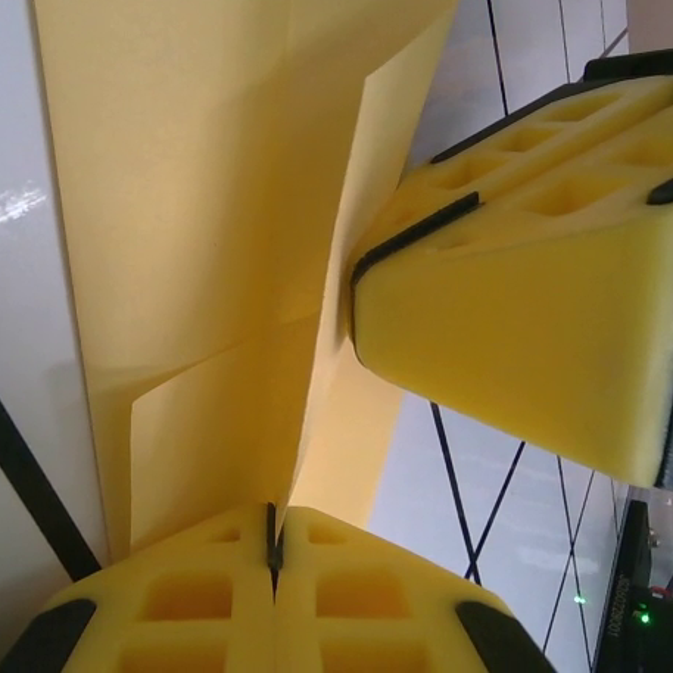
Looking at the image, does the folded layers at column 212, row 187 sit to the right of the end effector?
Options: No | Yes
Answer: No
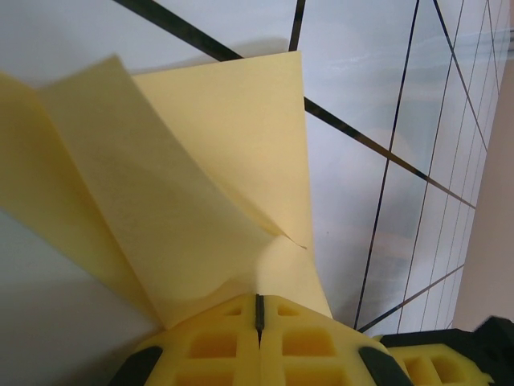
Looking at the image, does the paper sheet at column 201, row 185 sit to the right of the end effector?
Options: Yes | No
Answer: No
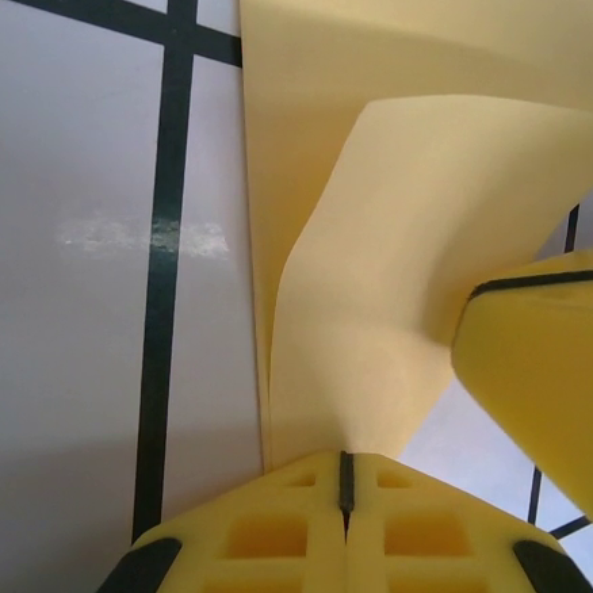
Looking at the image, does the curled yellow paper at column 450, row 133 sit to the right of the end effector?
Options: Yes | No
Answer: Yes
